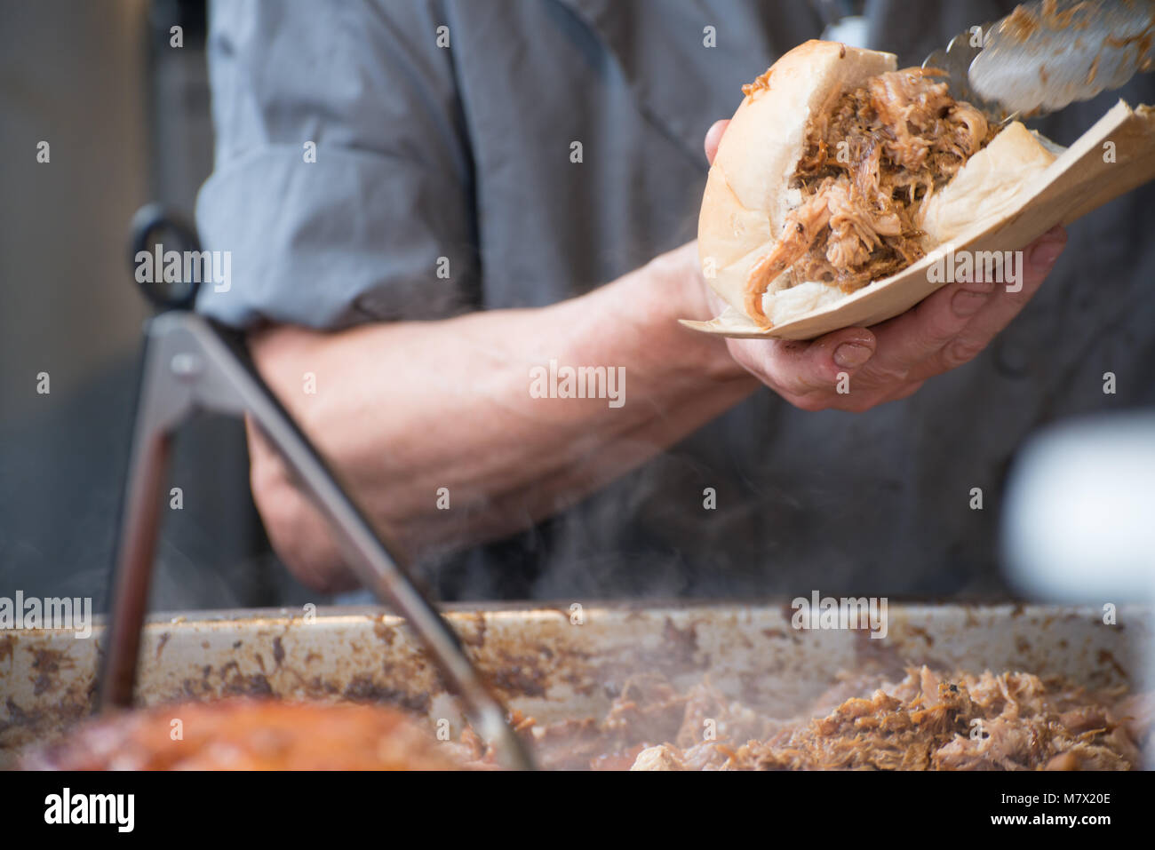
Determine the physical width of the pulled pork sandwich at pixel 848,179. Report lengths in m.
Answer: around 0.12 m
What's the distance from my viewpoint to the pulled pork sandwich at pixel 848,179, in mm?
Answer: around 407 mm
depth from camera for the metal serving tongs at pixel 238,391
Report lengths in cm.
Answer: around 36 cm
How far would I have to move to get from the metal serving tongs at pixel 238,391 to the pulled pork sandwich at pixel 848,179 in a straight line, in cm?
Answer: around 23 cm
